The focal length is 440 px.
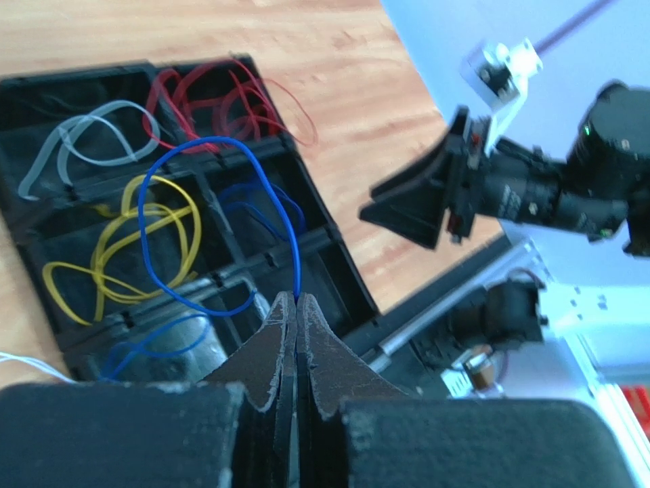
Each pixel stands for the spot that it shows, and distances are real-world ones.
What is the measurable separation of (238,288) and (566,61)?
0.66 m

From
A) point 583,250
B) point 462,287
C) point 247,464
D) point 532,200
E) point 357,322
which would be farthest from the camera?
point 583,250

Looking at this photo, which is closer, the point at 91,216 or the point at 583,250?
the point at 91,216

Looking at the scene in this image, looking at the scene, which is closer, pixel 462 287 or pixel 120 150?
pixel 120 150

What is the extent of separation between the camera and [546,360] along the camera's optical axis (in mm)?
799

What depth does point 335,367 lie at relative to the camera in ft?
0.28

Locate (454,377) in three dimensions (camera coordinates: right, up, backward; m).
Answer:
(0.190, -0.197, -0.658)

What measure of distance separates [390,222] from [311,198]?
0.589ft

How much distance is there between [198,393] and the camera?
3.2 centimetres

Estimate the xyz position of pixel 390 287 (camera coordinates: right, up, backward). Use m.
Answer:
(0.094, -0.063, -0.651)

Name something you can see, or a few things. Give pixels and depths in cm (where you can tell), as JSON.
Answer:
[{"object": "pale white cable", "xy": [78, 137]}, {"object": "thin blue cable", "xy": [292, 236]}, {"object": "box", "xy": [2, 112], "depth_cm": 39.6}]

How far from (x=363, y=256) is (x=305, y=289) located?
0.384ft

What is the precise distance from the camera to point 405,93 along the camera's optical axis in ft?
2.68

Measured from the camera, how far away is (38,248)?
376 millimetres

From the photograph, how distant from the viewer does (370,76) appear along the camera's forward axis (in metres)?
0.78

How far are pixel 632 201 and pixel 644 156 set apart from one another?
62mm

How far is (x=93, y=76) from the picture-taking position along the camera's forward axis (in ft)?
1.36

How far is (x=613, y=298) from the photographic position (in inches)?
21.13
